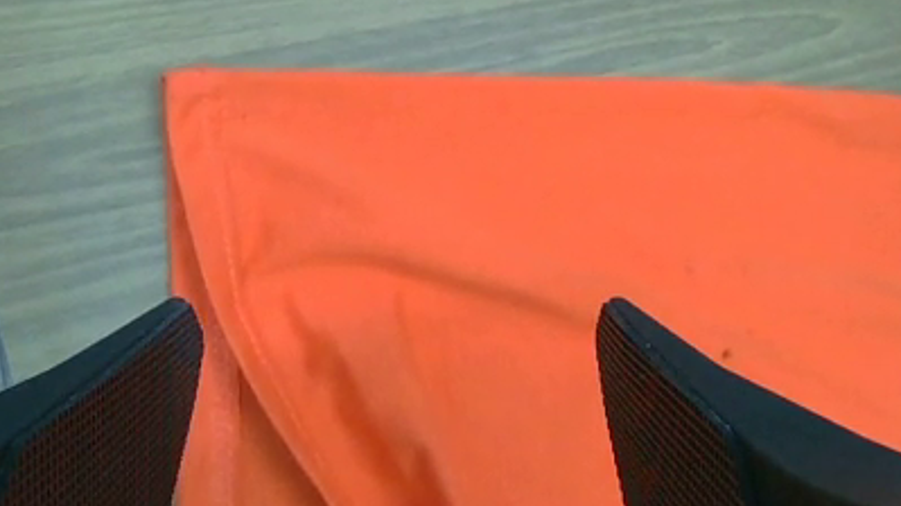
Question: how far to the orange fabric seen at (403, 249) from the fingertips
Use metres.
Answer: 0.163

